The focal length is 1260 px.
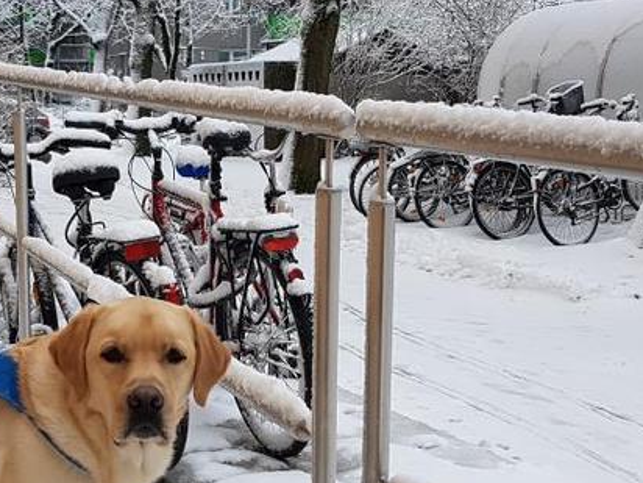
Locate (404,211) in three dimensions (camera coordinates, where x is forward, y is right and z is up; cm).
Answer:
(1566, 103, 37)

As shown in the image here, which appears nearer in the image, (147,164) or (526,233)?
(147,164)

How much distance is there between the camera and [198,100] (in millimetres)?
2476

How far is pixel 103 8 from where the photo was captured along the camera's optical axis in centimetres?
3505

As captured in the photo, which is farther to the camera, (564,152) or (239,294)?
(239,294)

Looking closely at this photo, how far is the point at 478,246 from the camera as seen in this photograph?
13.6 meters

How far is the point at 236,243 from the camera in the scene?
17.2 ft

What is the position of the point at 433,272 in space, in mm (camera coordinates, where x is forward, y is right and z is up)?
(12427, 1097, -309)

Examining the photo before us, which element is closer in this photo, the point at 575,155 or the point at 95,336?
the point at 575,155

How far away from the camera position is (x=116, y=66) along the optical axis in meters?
44.5

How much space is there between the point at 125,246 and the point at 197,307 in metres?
0.40

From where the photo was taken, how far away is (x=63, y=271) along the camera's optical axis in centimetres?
366

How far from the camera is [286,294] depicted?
17.0ft

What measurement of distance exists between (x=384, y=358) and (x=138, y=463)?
19.2 inches

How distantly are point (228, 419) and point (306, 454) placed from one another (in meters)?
0.60

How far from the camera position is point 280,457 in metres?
5.21

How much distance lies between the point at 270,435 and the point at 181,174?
5.11 feet

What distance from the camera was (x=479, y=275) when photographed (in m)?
12.1

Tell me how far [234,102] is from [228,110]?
1.3 inches

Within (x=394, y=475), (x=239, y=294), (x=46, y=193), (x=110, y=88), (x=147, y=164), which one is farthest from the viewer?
(x=46, y=193)

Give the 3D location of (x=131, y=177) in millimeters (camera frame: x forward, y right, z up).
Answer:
(7115, -1079, 363)

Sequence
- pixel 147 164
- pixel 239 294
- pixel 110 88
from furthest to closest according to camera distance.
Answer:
1. pixel 147 164
2. pixel 239 294
3. pixel 110 88

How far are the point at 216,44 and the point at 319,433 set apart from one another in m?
53.9
